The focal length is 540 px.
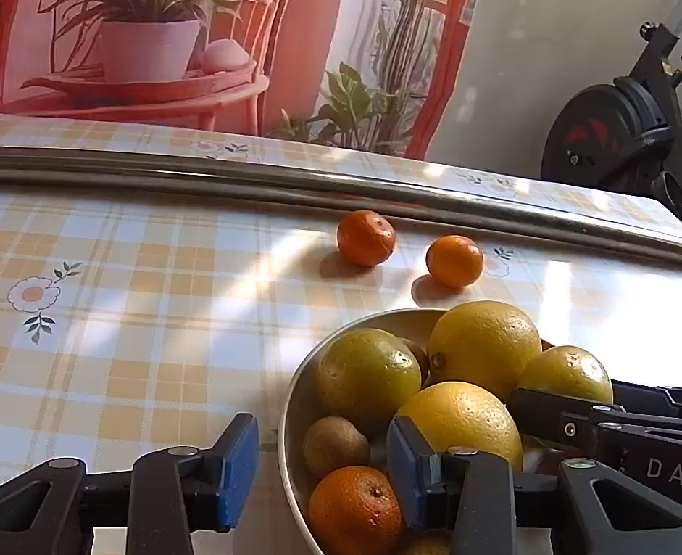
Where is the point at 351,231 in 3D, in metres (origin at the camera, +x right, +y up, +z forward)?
(0.007, 0.030, 0.352)

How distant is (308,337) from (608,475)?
222 millimetres

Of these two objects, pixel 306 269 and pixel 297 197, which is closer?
pixel 306 269

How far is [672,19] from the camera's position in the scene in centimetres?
102.8

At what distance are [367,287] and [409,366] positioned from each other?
123 mm

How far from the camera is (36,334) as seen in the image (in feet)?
0.815

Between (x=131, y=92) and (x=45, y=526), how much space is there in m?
0.670

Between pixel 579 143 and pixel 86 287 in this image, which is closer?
pixel 86 287

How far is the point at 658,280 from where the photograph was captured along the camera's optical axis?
1.529 ft

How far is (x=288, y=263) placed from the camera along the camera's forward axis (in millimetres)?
349

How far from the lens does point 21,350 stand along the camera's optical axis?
237 mm

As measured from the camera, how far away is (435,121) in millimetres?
1157

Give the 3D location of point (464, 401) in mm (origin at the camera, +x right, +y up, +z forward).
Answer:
(48, -47, 201)

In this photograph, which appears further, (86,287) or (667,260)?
(667,260)

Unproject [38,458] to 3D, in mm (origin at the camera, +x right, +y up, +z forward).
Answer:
(-128, -75, 194)

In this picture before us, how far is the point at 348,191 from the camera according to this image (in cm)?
40.5

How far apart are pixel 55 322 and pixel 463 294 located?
0.260m

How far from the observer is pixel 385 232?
0.356m

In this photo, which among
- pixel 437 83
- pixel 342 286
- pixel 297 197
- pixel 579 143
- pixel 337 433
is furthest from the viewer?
pixel 579 143

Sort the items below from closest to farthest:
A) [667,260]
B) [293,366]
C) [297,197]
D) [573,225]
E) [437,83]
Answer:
1. [293,366]
2. [297,197]
3. [573,225]
4. [667,260]
5. [437,83]

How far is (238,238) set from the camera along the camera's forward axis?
0.359m

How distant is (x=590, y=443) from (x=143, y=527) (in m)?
0.158

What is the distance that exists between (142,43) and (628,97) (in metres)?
1.154
